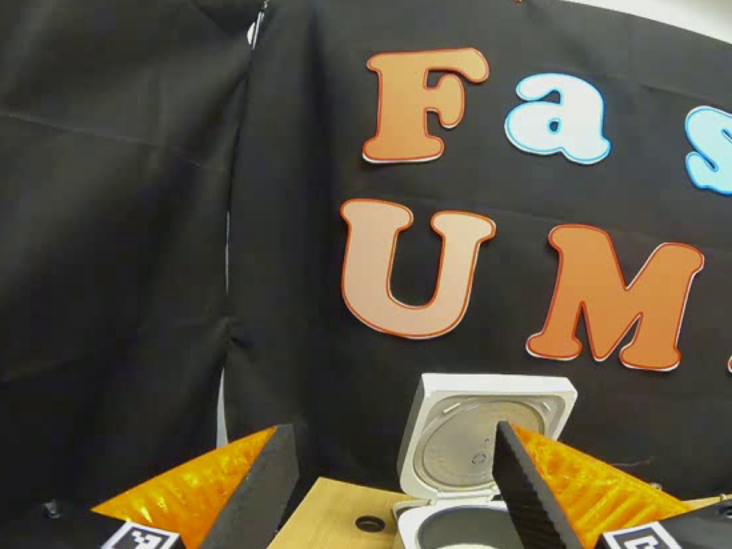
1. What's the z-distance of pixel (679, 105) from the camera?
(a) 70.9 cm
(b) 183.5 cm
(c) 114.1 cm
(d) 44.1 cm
a
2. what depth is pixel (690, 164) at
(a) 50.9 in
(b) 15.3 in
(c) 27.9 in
c
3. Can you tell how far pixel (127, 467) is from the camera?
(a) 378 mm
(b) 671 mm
b
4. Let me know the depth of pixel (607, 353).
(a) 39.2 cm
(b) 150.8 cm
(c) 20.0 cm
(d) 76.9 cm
d
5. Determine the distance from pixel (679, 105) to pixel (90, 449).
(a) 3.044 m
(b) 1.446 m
b
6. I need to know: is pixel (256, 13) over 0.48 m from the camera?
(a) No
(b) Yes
b
